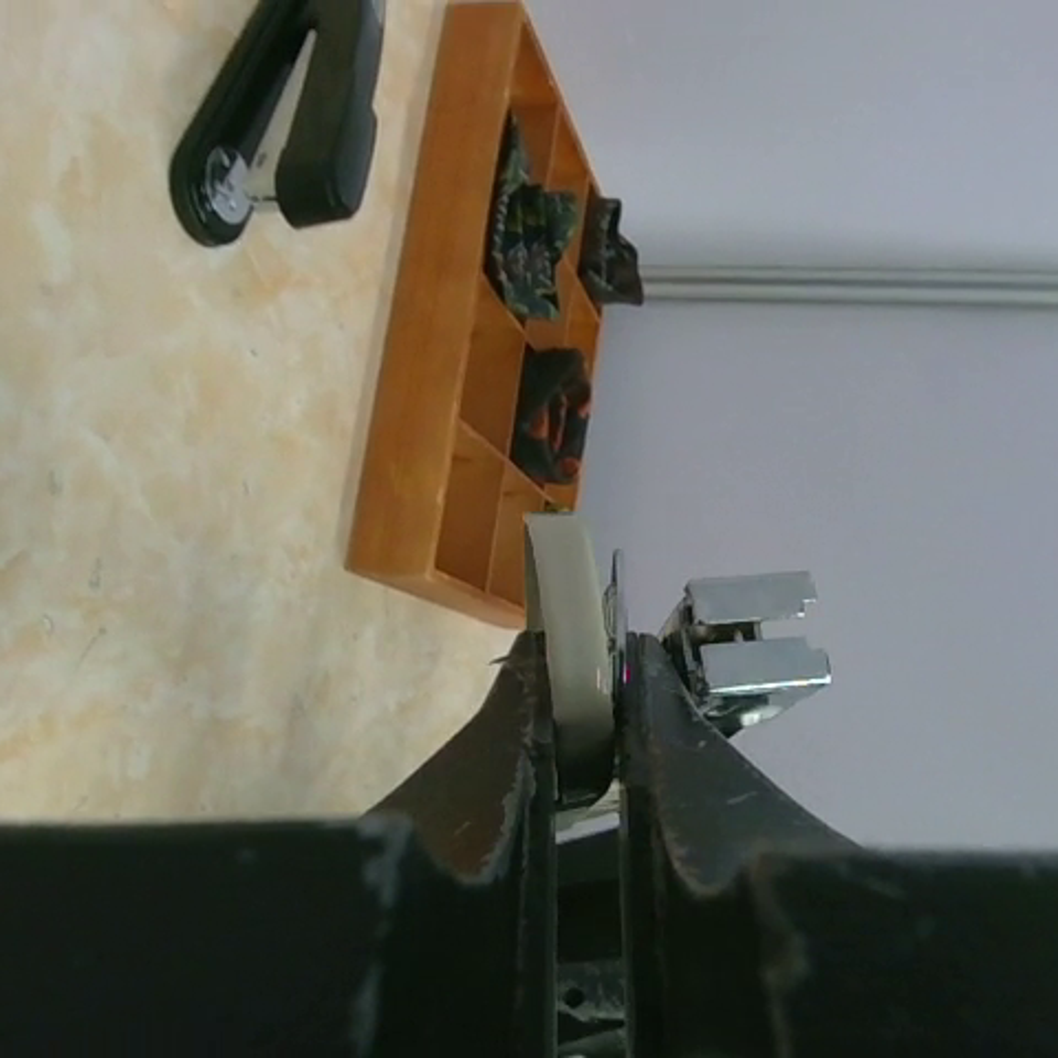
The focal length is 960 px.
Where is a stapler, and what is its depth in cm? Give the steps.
Position in the image: (243, 144)
Opposite edges: (195, 117), (376, 128)
Size in pixels = √((376 - 195)² + (128 - 117)²) = 181 px
Real size ≈ 6.8 cm
Distance = focal length × real size / size in pixels = 960 × 6.8 / 181 = 36.1 cm
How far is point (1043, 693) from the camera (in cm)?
87.3
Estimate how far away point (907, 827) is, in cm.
87.9
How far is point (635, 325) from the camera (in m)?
1.034
